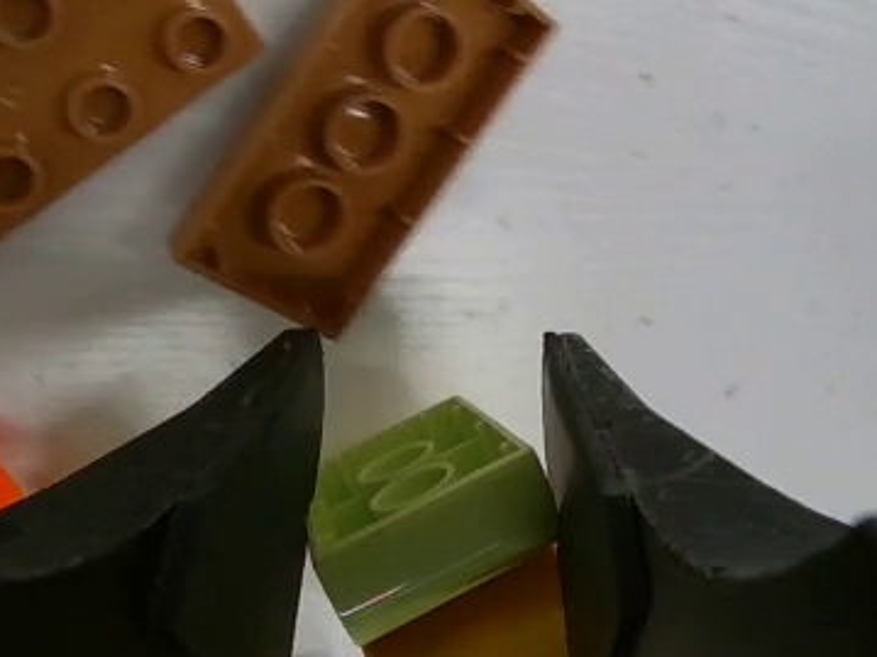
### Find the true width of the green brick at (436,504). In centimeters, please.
3.2

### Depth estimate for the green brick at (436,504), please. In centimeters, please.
12.4

